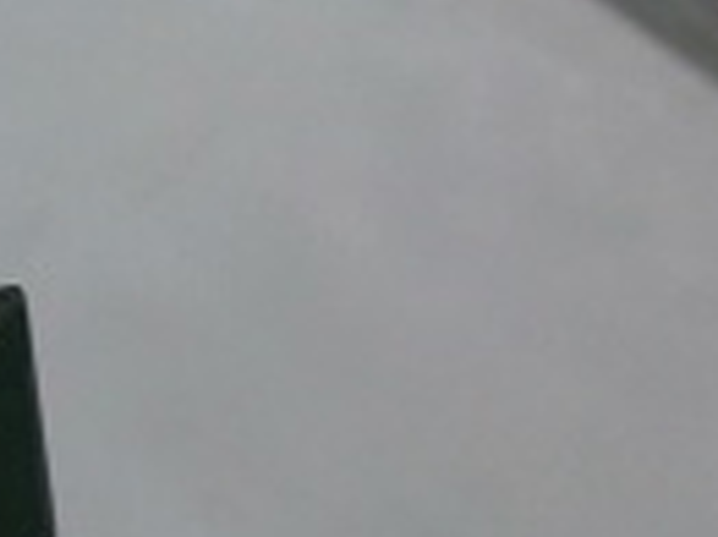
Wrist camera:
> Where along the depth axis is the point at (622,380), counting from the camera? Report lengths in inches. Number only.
7.6
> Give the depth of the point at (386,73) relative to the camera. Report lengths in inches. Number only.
8.9
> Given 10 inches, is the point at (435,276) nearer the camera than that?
Yep.
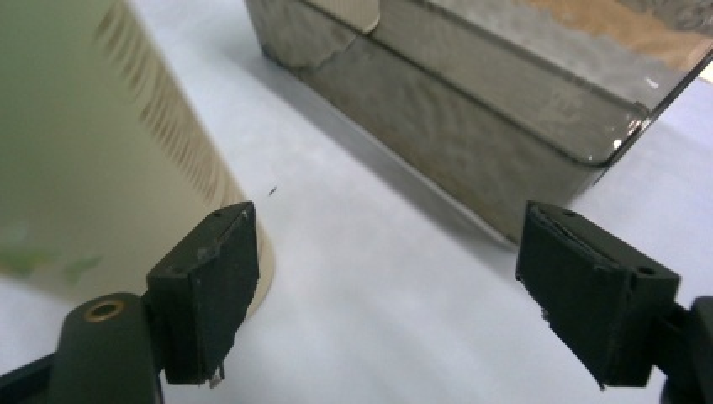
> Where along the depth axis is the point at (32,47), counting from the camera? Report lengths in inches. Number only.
2.6
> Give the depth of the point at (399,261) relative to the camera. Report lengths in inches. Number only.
7.9
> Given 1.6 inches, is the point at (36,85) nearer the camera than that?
Nope.
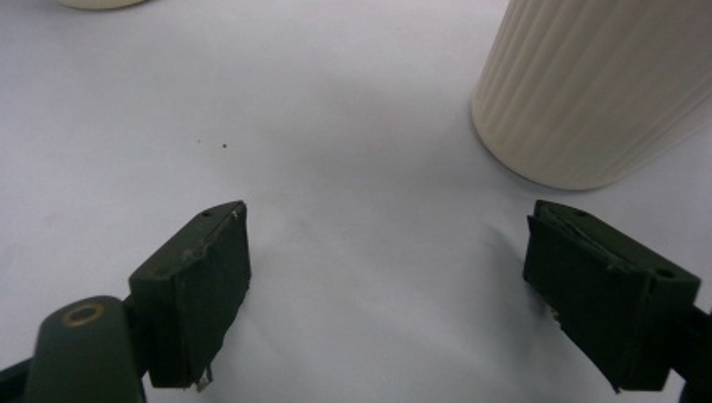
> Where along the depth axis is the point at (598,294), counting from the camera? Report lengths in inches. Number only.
2.6
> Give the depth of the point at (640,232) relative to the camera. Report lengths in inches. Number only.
4.3
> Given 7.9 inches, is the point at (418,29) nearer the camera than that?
Yep.
